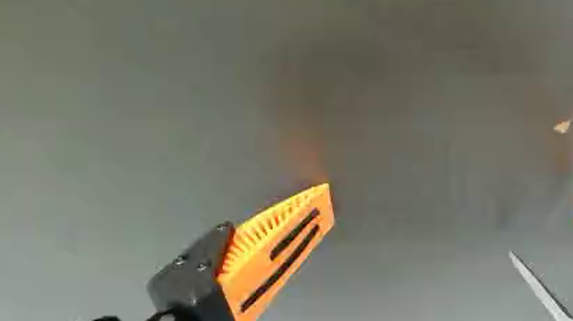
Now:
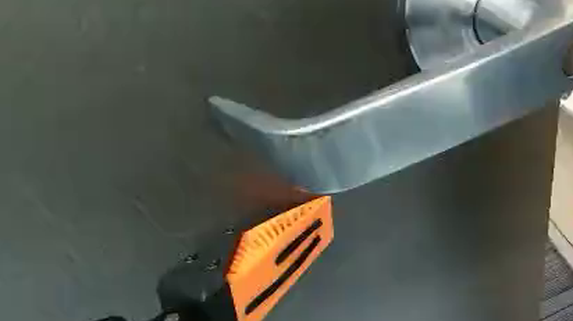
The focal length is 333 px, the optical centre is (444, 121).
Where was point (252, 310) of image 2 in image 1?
on the gripper
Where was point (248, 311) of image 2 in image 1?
on the gripper
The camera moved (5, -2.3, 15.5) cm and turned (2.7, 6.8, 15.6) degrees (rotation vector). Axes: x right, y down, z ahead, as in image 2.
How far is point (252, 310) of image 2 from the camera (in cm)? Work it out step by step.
Same point in image 1: it moves with the camera, so can't triangulate
Depth ≈ 12.3 cm
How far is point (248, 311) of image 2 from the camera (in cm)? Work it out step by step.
Same point in image 1: it moves with the camera, so can't triangulate
Depth ≈ 12.0 cm
